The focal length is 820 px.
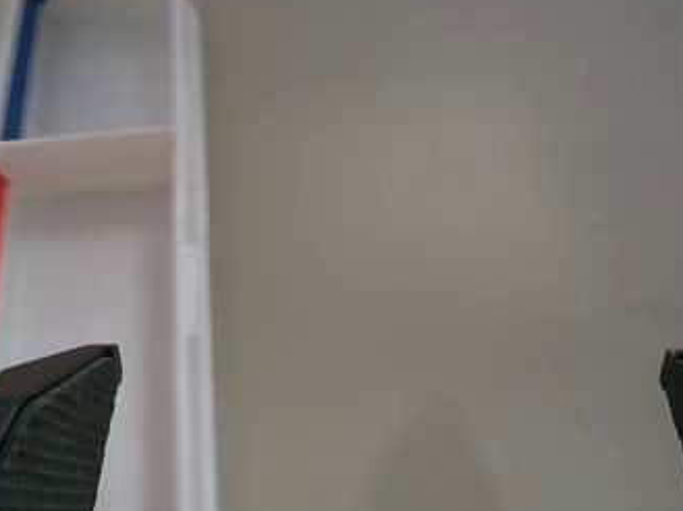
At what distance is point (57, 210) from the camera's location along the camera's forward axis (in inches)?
5.98

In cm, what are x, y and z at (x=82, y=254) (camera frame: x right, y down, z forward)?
(-4.6, 0.0, 14.7)

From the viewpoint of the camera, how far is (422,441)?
0.12 meters

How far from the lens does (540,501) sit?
0.12 meters

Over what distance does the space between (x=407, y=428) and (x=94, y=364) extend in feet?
0.18

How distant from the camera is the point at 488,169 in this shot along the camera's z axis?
15.1cm

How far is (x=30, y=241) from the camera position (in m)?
0.15

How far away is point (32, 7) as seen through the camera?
6.68 inches

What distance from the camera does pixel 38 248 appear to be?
5.83 inches

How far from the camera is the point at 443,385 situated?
0.426 ft

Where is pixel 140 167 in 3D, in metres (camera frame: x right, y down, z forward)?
(-0.037, -0.016, 0.150)

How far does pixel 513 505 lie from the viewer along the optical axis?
119 millimetres

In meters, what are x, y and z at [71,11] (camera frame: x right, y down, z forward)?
(-0.057, -0.051, 0.176)
